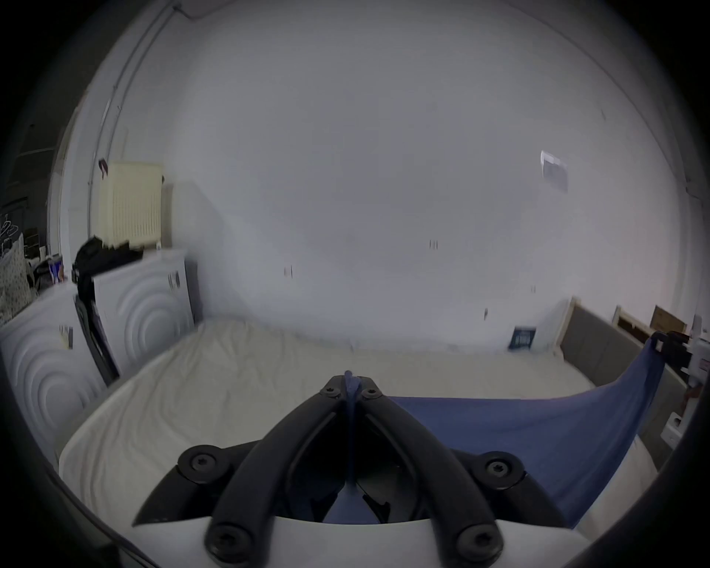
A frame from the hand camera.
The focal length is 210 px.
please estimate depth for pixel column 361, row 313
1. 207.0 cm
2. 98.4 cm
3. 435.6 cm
2
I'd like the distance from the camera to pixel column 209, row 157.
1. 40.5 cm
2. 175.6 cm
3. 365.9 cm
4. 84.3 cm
4
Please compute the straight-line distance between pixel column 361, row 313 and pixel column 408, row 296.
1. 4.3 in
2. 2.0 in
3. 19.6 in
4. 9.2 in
4
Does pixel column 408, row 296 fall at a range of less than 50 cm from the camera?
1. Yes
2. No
2
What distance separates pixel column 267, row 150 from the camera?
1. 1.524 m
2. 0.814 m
2
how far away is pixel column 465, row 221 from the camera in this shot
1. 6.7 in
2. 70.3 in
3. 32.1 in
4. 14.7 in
3
